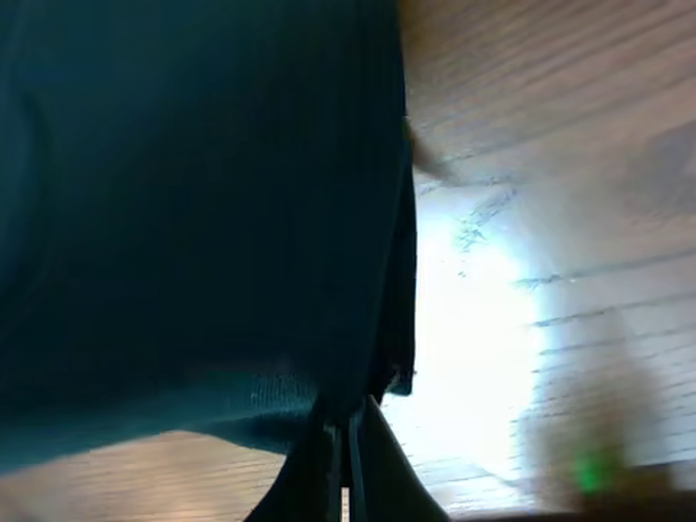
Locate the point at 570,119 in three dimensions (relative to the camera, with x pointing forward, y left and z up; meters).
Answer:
(0.196, -0.093, 0.059)

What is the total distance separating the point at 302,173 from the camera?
0.770ft

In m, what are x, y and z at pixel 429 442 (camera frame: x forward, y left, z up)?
(0.279, -0.049, -0.108)

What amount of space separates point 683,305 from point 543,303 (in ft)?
0.193

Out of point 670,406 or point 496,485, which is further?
point 496,485

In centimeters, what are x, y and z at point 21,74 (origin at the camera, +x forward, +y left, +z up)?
(25.3, 17.9, 10.2)

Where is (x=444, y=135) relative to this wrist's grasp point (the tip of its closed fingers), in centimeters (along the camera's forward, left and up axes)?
(11.7, -4.5, 9.1)

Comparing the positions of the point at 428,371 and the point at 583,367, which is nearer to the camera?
the point at 583,367

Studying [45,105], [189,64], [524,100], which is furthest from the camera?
[45,105]

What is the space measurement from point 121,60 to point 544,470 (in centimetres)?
31.7

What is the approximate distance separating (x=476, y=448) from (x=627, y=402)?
0.275ft

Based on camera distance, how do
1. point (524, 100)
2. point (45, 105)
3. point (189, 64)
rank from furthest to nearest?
point (45, 105) > point (189, 64) > point (524, 100)

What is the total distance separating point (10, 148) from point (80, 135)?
52mm

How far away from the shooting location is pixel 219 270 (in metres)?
0.263

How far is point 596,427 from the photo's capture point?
0.806 ft

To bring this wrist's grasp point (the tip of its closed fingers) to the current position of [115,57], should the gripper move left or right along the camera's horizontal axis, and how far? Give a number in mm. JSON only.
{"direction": "left", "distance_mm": 117}

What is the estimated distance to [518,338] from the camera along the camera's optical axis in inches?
9.43

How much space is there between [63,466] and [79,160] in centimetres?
28.4

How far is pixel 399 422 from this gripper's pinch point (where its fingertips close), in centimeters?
19.8

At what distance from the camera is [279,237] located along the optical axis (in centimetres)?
24.8

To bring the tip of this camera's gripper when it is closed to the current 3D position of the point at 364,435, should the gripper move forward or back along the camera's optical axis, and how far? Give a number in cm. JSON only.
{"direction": "back", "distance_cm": 2.1}

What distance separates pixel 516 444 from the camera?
0.263 m

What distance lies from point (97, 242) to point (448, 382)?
0.723ft

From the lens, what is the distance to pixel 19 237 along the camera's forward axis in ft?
0.951

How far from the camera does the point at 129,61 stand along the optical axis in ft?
0.771

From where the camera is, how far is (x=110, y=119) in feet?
0.819
